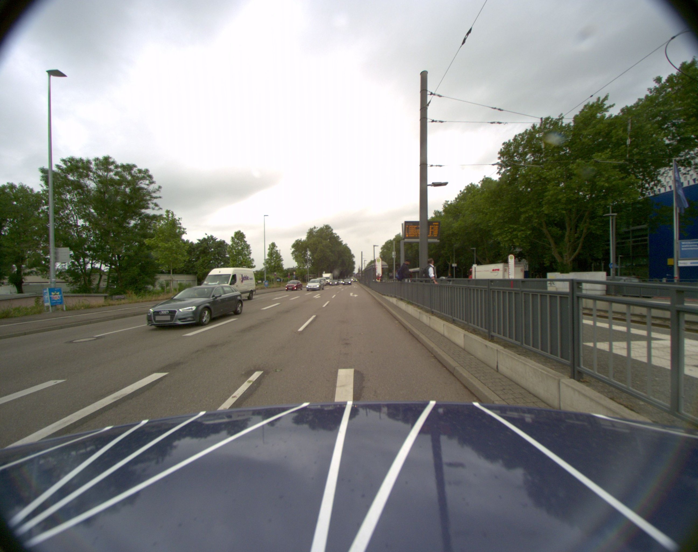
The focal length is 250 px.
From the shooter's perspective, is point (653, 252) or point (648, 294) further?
point (653, 252)

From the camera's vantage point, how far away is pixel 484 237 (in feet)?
159

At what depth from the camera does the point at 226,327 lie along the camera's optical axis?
8.85m

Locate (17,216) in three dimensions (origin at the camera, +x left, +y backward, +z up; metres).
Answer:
(33.46, -24.62, 6.28)

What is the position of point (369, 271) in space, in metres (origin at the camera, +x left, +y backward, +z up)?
(-2.46, -30.92, 0.96)

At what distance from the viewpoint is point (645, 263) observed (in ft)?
163

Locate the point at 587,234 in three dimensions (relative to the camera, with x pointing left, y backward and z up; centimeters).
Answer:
(-2813, -2908, 523)

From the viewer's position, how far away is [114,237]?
32.6 m

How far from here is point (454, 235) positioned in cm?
4821

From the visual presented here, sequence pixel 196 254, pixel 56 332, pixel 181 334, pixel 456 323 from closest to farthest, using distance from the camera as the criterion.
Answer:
pixel 456 323 < pixel 181 334 < pixel 56 332 < pixel 196 254

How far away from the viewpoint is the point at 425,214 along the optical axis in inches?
346

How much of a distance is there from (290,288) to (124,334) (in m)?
26.6

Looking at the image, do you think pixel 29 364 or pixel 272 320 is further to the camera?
pixel 272 320

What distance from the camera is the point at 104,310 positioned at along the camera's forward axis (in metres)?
14.0

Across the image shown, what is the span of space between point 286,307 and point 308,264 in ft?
202

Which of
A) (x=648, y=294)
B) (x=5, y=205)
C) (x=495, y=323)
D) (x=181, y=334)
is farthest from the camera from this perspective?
(x=5, y=205)

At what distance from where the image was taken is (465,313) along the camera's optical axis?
4.59m

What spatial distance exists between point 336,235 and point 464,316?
73795 mm

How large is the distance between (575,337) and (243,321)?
10.2 metres

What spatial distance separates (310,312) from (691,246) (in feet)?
101

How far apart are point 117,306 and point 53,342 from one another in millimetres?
10089

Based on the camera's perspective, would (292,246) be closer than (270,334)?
No

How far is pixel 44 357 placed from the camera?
586 cm
